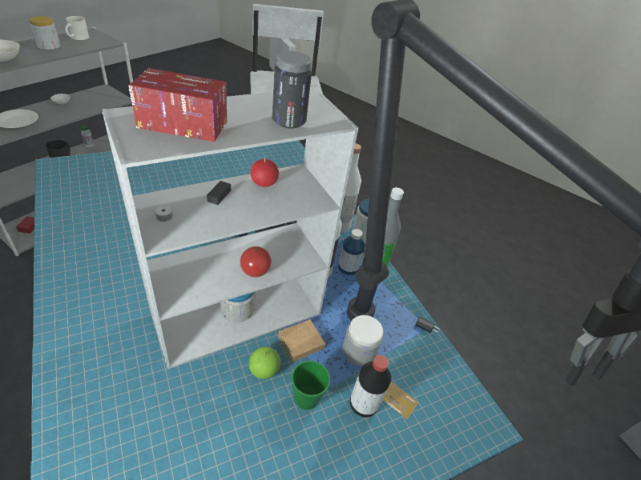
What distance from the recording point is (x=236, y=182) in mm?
905

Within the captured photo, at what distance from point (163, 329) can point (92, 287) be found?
0.243 meters

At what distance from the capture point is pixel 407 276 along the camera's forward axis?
221.0cm

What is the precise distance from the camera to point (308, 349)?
1032 mm

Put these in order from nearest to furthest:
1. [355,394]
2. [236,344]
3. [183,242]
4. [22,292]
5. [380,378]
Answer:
[183,242] < [380,378] < [355,394] < [236,344] < [22,292]

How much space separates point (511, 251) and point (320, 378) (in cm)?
189.0

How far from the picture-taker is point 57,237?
4.024 feet

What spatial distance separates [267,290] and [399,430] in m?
0.486

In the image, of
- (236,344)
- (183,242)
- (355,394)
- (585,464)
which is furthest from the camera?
(585,464)

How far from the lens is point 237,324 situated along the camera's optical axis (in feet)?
3.544

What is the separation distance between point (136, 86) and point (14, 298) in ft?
5.428

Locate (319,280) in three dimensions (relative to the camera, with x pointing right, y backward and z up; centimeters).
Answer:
(-0.3, -107.6, -10.2)

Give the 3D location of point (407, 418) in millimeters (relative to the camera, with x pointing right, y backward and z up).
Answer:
(197, -960, -405)

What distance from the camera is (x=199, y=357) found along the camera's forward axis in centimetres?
100.3

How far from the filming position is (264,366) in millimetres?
946

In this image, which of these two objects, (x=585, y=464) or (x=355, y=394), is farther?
(x=585, y=464)

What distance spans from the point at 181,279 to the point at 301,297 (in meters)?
0.356

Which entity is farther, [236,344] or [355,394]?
[236,344]

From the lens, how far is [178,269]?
0.950 metres

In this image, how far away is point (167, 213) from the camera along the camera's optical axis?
30.97 inches

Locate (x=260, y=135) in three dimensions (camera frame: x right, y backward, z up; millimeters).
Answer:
(-99, -704, 173)

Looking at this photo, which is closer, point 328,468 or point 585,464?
point 328,468

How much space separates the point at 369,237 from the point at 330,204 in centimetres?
13.6
